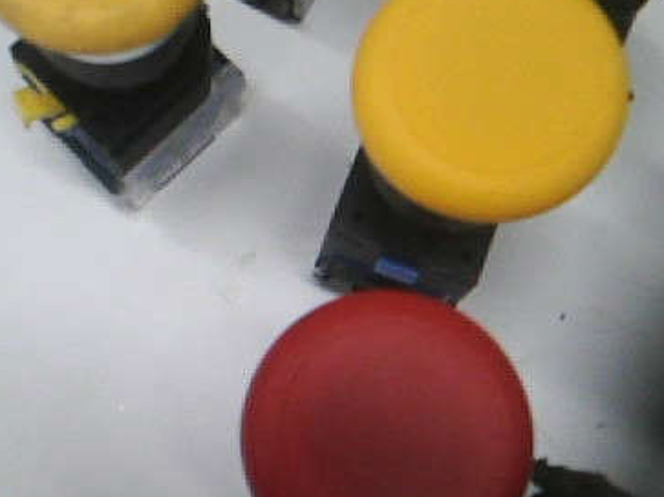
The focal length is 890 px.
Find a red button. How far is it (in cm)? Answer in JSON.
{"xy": [388, 433], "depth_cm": 11.5}
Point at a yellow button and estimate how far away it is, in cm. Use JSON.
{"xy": [489, 68], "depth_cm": 12.4}
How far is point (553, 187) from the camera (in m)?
0.122
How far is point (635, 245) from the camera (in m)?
0.198
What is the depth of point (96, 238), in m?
0.197
